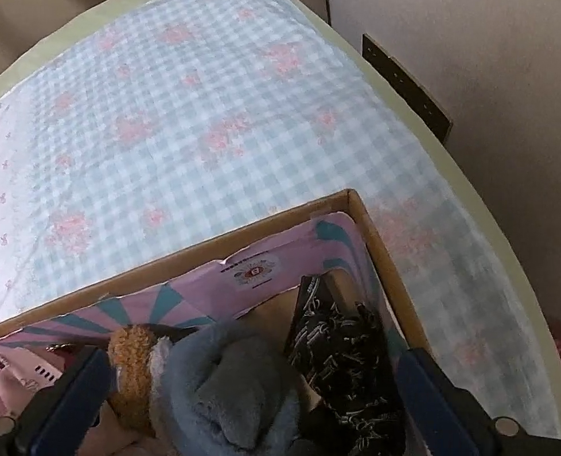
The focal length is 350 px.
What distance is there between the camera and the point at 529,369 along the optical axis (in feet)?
0.581

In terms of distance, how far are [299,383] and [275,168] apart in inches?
6.35

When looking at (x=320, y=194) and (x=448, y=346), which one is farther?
(x=320, y=194)

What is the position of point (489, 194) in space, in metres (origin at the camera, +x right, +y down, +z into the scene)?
(0.315, -0.053, 0.467)

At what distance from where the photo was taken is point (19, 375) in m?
0.146

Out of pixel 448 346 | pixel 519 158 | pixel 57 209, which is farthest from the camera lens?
pixel 519 158

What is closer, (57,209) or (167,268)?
(167,268)

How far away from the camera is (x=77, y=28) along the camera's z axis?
0.455 meters

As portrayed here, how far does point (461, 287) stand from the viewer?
21.5 centimetres

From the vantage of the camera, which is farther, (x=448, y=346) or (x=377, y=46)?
(x=377, y=46)

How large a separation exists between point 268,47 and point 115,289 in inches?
11.35

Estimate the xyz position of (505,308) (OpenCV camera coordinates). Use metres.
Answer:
(0.151, 0.050, 0.197)

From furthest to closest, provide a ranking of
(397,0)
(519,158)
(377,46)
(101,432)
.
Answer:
(377,46), (397,0), (519,158), (101,432)

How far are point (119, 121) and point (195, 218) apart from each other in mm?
158

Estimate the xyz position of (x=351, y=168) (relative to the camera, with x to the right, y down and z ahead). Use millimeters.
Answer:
(55, -45, 264)

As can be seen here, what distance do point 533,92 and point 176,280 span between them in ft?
1.284

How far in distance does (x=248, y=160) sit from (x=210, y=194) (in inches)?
1.62

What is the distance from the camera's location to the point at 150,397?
7.15 inches

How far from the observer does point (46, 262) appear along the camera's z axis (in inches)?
11.15

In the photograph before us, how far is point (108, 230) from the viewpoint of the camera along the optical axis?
0.927 feet

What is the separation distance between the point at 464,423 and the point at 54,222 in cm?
35.7

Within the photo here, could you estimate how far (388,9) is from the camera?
0.459 meters

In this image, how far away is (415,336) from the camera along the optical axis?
0.128 metres
